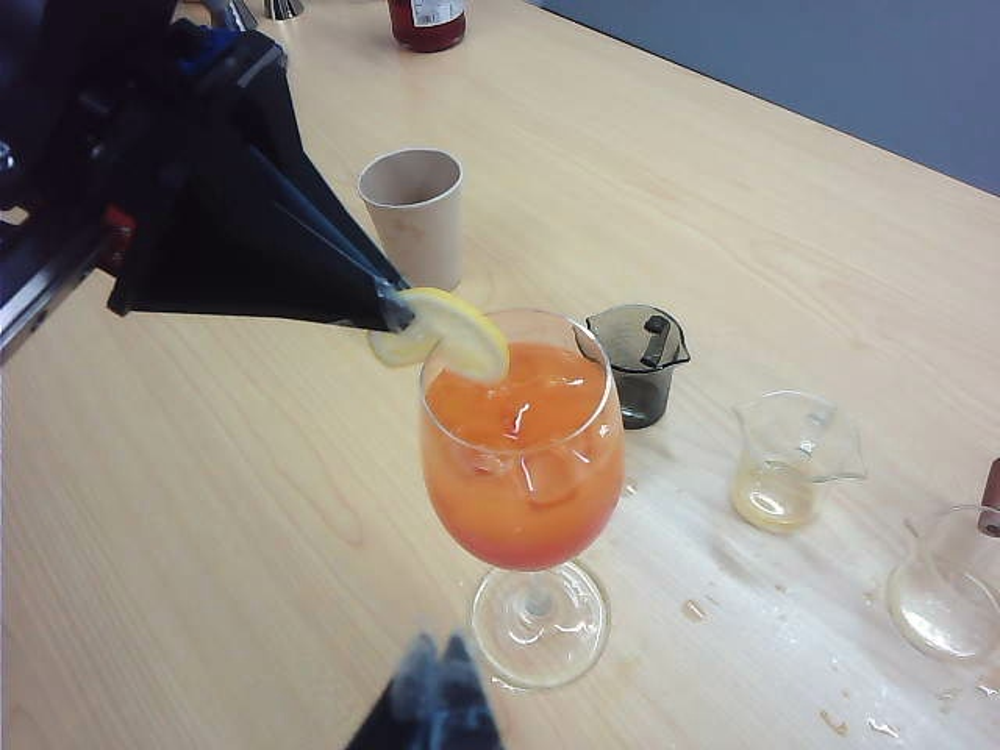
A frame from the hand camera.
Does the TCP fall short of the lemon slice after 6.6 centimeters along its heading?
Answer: Yes
